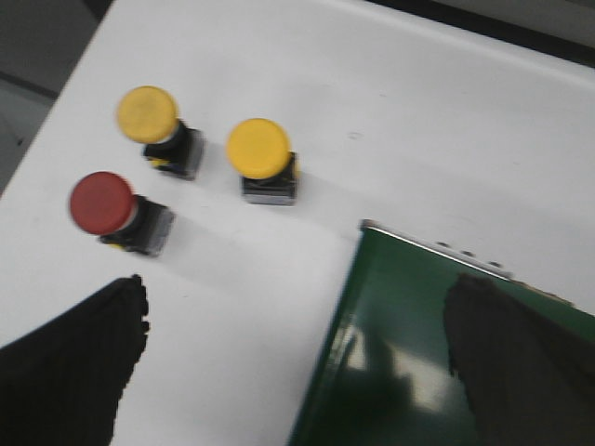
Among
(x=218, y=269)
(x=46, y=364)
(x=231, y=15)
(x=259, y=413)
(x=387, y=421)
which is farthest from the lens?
(x=231, y=15)

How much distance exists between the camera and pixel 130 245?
29.3cm

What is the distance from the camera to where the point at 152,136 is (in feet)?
0.897

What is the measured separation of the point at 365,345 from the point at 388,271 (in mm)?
40

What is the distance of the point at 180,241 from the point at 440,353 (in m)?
0.191

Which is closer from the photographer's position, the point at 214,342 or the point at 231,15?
the point at 214,342

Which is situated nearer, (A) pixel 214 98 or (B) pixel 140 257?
(B) pixel 140 257

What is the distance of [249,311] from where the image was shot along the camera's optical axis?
313 millimetres

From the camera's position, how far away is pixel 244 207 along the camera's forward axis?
1.099 feet

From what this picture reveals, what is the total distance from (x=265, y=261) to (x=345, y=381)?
0.112 m

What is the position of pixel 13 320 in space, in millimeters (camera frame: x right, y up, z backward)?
(-199, -82, -321)

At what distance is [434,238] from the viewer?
1.043 ft

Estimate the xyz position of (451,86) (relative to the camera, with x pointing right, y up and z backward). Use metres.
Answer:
(0.118, 0.089, -0.354)

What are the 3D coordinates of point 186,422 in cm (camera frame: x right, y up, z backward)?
(-7.2, -14.1, -29.5)

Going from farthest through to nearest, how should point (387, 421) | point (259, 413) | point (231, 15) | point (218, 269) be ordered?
point (231, 15), point (218, 269), point (259, 413), point (387, 421)

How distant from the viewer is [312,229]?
1.071 feet

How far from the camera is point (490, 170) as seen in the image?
1.089ft

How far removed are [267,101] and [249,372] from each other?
0.655 feet

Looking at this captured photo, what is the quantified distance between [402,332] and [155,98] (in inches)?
7.74

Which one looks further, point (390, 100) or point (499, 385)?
point (390, 100)

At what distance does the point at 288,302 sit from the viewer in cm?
31.3

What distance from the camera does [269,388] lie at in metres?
0.297

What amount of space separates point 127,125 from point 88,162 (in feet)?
0.323
